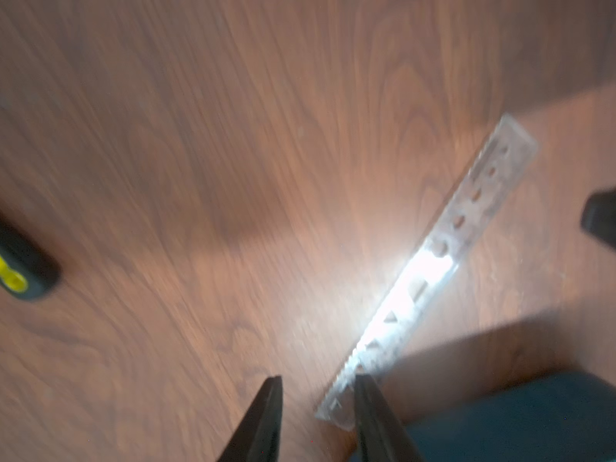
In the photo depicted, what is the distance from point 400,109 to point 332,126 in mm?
39

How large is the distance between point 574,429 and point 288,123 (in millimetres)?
243

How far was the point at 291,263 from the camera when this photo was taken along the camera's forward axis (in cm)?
15.7

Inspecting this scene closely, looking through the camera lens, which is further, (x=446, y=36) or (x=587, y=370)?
(x=587, y=370)

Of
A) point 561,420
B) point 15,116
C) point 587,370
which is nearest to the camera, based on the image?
point 15,116

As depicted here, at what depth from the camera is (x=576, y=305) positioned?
0.597ft

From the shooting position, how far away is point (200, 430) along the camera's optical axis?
0.180 meters

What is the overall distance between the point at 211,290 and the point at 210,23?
0.129 m

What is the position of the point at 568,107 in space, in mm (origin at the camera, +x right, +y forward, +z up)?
(156, 146, 69)

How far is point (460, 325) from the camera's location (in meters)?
0.178

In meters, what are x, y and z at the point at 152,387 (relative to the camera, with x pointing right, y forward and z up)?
(-0.098, 0.169, -0.094)

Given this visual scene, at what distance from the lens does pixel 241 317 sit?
162mm

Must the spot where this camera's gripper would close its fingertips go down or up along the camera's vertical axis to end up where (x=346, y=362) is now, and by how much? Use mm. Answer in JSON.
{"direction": "down", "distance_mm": 34}

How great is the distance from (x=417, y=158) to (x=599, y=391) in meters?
0.205

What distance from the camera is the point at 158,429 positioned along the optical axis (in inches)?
6.99

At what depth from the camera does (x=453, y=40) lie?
13.4cm

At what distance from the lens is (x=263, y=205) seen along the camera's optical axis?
14.7 cm

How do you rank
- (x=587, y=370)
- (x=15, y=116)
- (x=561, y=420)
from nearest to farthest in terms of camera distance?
(x=15, y=116) < (x=561, y=420) < (x=587, y=370)

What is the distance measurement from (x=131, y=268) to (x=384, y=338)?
161mm

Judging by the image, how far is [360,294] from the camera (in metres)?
0.165

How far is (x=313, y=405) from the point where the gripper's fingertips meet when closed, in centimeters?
11.0

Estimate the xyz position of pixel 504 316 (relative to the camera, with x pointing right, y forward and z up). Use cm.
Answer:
(14.3, 17.9, -5.8)

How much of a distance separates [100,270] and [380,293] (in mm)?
164

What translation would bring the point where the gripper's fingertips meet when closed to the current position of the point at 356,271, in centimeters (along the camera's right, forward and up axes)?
(2.6, 6.7, 2.8)

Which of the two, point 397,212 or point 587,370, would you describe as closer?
point 397,212

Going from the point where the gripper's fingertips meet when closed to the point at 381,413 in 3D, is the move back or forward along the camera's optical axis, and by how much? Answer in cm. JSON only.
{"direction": "back", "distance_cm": 2.5}
